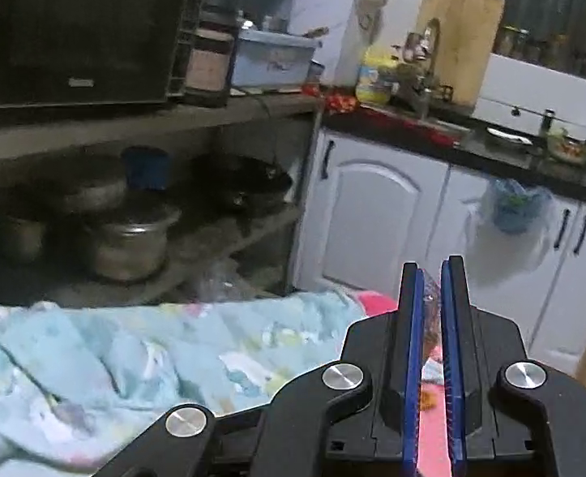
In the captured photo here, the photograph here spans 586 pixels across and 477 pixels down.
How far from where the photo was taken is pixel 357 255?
163.7 centimetres

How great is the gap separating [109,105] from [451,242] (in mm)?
1078

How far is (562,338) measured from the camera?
142.1 cm

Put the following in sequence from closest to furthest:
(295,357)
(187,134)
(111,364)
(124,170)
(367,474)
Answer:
(367,474) < (111,364) < (295,357) < (124,170) < (187,134)

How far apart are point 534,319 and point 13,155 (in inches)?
57.38

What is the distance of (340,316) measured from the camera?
735 millimetres

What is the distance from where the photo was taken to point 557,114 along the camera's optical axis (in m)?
1.697

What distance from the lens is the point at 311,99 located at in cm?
146.8

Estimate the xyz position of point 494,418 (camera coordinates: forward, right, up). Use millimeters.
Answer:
(70, 29, -29)

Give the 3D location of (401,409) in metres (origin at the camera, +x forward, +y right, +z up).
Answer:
(0.076, 0.016, -0.028)

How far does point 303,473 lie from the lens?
0.065 m

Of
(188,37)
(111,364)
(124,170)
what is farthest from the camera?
(124,170)

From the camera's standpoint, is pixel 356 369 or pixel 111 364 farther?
pixel 111 364

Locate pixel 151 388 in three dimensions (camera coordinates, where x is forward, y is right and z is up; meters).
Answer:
(0.491, -0.152, -0.155)

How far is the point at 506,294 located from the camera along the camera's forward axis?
1.454 m

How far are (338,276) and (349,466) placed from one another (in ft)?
5.350

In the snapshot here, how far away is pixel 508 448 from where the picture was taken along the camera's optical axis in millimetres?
64

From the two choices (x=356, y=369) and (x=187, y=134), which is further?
(x=187, y=134)

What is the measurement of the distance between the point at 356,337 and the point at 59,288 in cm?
95.3

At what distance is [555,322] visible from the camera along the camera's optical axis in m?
1.413

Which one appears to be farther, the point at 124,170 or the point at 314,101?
the point at 314,101

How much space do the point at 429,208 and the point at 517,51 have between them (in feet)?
2.752

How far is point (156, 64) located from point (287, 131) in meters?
0.825
